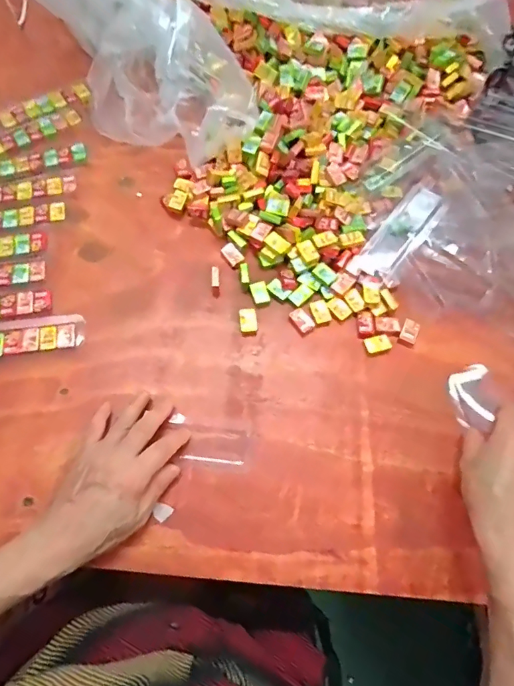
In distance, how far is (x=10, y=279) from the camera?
470 mm

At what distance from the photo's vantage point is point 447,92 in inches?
22.53

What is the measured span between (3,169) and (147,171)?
170 mm

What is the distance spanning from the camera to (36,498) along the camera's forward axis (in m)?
0.385

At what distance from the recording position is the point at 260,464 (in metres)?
0.405

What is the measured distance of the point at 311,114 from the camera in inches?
20.73

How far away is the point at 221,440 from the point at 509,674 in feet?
0.884

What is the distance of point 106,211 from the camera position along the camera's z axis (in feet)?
1.686

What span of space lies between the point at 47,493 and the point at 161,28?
1.756 ft

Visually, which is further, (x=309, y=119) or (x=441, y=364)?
(x=309, y=119)

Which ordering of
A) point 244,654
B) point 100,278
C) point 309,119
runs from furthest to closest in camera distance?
point 309,119 > point 100,278 > point 244,654

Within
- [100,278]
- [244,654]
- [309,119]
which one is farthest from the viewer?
[309,119]

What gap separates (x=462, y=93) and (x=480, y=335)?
1.092 feet

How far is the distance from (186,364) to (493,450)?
0.284 meters

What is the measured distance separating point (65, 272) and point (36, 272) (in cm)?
2.9

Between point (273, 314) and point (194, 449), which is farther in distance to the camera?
point (273, 314)

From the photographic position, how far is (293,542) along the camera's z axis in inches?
14.99

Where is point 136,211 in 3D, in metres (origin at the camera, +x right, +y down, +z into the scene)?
(-0.142, -0.155, 0.518)

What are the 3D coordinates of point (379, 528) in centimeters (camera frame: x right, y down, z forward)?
(10.8, 16.4, 38.9)

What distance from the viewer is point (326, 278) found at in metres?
0.478

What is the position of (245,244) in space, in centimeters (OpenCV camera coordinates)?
(-1.3, -11.0, 49.2)

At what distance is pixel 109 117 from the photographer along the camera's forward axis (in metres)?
0.568

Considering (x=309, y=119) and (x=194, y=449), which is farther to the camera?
(x=309, y=119)
